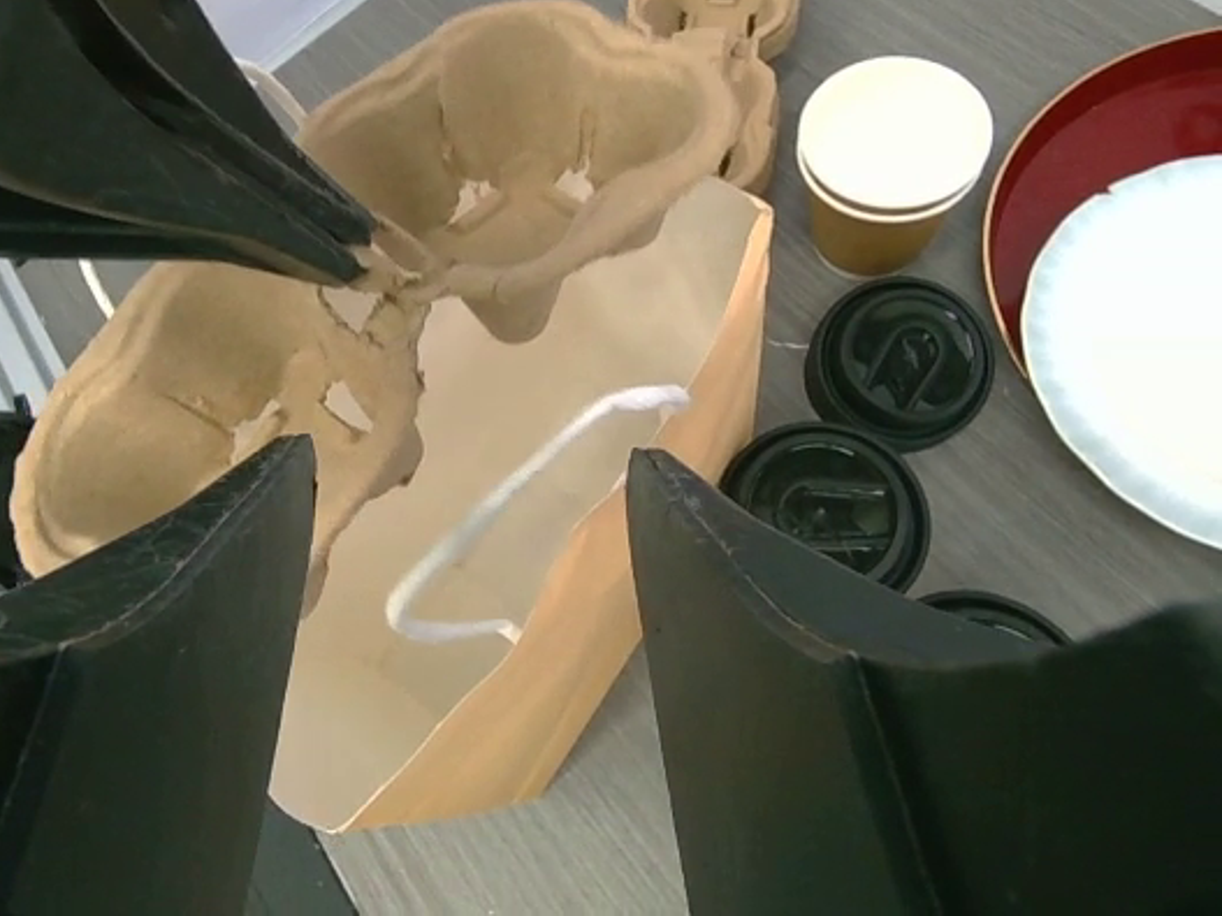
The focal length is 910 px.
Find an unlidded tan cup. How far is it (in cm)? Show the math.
Location: (893, 128)
Edges: (895, 59), (895, 270)
Apparent size = 270 - 59 = 211 px
Actual size ~ 11.2 cm
Depth = focal length * actual size / apparent size = 910 * 11.2 / 211 = 48.3 cm
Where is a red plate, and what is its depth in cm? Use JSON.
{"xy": [1146, 110], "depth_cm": 52.0}
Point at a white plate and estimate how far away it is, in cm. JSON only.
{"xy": [1121, 314], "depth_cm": 45.8}
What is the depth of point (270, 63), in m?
0.72
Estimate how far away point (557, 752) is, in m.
0.43
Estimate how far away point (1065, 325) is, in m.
0.45
